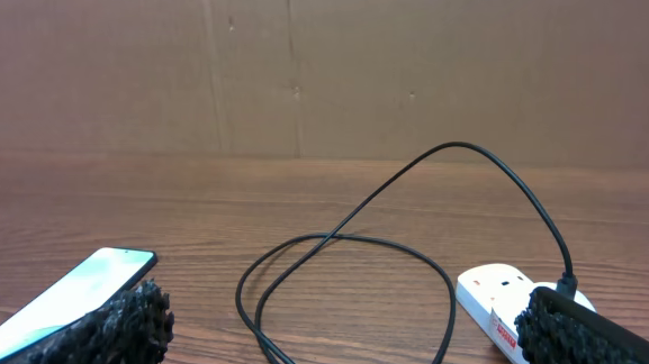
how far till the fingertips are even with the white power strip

17.5cm

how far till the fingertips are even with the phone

22.8cm

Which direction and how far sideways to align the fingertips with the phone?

left by 24.8cm

